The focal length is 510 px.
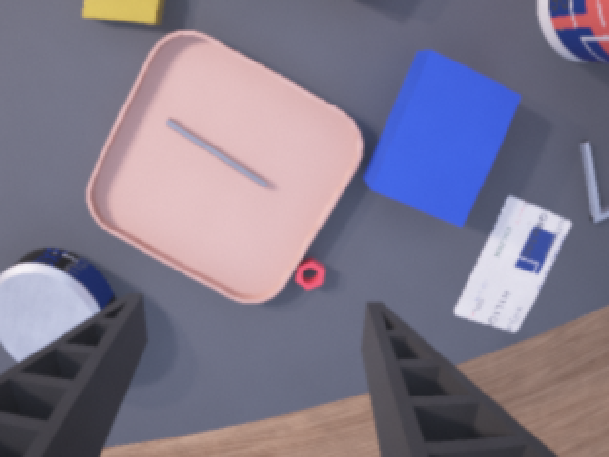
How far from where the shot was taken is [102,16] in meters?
0.250

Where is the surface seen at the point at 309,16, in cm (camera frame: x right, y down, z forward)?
(0.3, -11.7, 26.6)

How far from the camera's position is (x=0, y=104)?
27.4 centimetres

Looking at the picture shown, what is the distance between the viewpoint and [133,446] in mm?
1277

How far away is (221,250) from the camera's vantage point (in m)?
0.306

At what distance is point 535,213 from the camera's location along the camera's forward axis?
0.307 metres

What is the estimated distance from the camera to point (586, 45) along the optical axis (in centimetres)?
23.5

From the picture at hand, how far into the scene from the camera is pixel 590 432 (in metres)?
1.328

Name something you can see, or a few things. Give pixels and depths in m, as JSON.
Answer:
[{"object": "tray", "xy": [203, 192], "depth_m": 0.294}, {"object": "nut", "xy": [313, 280], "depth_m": 0.313}, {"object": "can", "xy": [45, 299], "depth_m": 0.280}]

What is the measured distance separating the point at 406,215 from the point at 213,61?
145 millimetres

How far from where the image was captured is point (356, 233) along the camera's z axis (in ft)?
1.011

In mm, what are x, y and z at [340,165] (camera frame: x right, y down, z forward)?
(21, -36, 291)
